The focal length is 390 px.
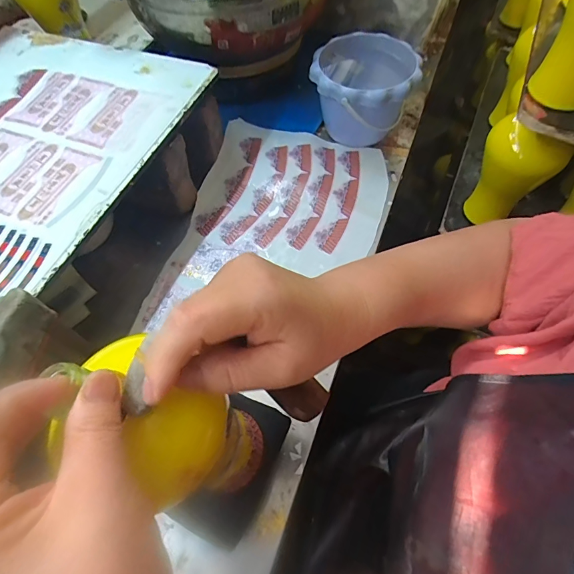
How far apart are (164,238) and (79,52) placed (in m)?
0.302

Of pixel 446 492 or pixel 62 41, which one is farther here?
pixel 62 41

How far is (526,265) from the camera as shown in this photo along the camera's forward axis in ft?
0.957

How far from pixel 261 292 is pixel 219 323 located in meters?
0.026

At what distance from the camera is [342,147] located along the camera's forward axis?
64.5cm

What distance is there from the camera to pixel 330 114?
0.609m

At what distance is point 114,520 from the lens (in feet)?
0.494

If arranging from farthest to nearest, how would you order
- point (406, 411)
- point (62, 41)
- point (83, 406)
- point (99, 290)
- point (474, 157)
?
point (474, 157) > point (62, 41) > point (99, 290) > point (406, 411) > point (83, 406)

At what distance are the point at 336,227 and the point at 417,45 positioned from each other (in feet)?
1.621

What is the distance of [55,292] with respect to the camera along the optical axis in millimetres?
500

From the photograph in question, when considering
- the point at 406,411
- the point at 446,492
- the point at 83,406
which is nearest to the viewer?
the point at 83,406

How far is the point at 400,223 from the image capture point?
115.2 centimetres

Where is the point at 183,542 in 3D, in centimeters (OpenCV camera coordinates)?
(-9.8, 24.3, 36.9)

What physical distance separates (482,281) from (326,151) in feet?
1.358

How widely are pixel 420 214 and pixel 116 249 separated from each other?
2.863 ft

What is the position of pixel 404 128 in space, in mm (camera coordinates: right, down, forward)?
(203, -275, 673)

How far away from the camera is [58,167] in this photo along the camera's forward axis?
448mm

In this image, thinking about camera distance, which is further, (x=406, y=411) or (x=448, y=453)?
(x=406, y=411)

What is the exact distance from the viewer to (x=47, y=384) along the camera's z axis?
0.171 m

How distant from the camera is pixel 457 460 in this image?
0.799ft

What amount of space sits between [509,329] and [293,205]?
358mm

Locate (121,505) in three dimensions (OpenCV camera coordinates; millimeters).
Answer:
(-66, 87, 154)

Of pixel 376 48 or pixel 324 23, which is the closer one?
pixel 376 48
